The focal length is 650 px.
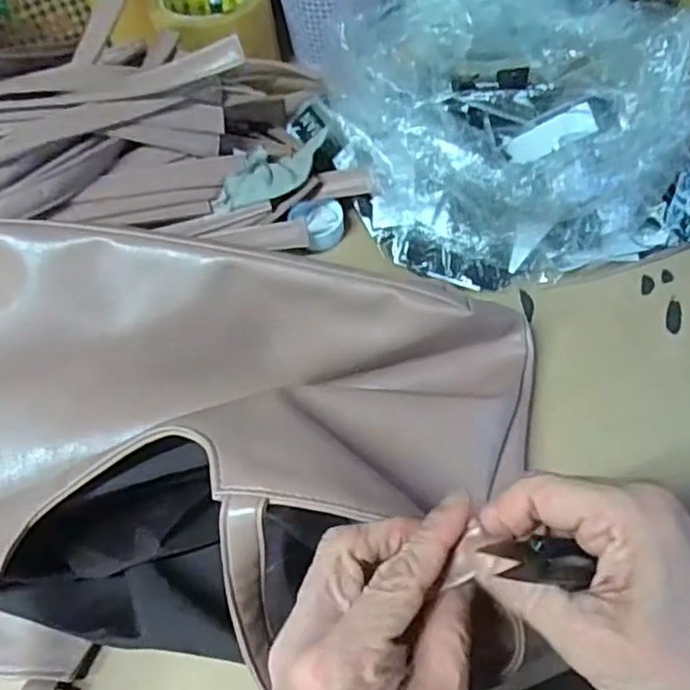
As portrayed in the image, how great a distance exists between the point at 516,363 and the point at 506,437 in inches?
2.29

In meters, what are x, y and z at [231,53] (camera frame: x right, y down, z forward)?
(-0.076, -0.197, 0.455)

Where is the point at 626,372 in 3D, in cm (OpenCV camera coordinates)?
(18.9, 1.8, 42.4)

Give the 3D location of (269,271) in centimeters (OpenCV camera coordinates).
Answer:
(-4.3, -4.2, 37.8)

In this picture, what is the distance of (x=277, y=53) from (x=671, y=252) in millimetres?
398

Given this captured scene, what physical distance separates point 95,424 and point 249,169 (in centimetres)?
21.5

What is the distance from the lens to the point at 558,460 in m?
0.397

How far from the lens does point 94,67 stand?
47.6 cm

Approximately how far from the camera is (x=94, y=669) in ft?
1.170

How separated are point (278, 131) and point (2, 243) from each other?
25.7cm

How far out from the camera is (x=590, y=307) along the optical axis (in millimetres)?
444

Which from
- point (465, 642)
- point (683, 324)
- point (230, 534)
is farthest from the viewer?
point (683, 324)

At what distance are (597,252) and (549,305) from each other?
0.048 meters

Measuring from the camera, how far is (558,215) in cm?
44.1

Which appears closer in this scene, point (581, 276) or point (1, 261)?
point (1, 261)

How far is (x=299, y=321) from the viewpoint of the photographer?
393 millimetres

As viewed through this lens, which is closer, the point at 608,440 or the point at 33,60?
the point at 608,440

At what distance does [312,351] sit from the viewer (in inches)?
15.84

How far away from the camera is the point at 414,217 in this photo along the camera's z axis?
474 millimetres

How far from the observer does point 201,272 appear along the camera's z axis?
14.80 inches

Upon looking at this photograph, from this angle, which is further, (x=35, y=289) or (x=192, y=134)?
(x=192, y=134)

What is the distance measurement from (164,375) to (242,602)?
0.545 ft

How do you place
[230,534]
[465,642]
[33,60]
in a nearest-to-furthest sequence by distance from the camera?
[465,642] → [230,534] → [33,60]
